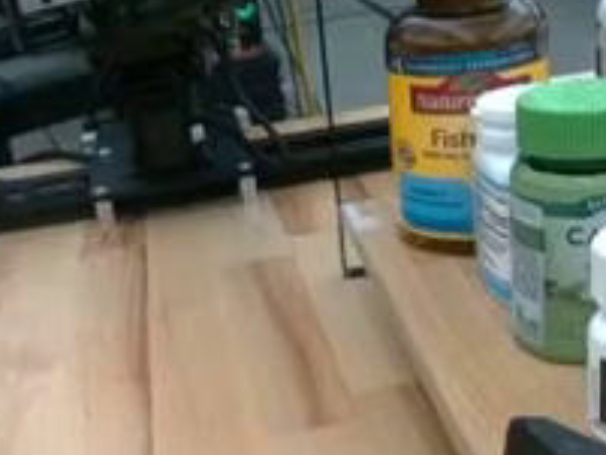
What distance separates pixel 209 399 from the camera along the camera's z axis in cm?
46.8

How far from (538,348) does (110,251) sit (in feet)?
1.192

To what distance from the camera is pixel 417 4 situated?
0.471 meters

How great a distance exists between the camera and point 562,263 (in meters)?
0.365

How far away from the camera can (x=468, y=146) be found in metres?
0.459

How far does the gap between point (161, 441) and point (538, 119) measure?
0.214m

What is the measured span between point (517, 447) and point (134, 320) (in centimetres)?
47.3

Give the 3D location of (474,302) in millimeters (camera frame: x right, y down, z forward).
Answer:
(73, 33, 436)

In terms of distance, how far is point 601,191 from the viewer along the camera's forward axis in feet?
1.157

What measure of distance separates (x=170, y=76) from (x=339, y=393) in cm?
33.5

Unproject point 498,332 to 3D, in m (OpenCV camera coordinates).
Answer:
(0.078, 0.043, 0.408)

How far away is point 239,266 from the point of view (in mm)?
620

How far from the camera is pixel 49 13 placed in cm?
53.8

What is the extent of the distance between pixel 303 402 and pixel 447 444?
73 millimetres

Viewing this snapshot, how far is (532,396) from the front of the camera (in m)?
0.362

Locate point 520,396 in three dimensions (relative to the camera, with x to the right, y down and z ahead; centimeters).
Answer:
(7.7, 6.1, 36.3)

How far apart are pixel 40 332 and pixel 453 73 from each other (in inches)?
10.89

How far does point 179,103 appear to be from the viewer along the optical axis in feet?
2.373
